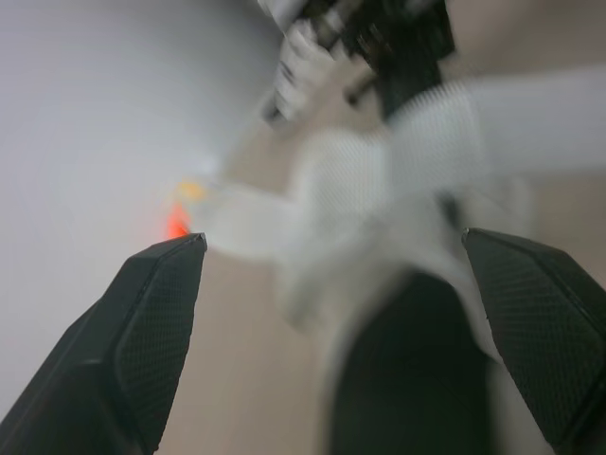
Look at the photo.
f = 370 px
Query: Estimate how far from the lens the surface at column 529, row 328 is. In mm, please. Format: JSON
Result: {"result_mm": 73}
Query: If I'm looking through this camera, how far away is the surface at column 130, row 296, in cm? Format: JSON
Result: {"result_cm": 6.4}
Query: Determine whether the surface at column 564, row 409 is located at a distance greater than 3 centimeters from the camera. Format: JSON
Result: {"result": true}
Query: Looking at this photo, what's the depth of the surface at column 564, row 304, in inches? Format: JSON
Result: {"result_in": 2.5}
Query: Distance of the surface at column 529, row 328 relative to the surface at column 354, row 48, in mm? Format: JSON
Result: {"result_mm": 188}
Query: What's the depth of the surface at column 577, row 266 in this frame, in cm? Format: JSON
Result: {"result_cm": 7.0}
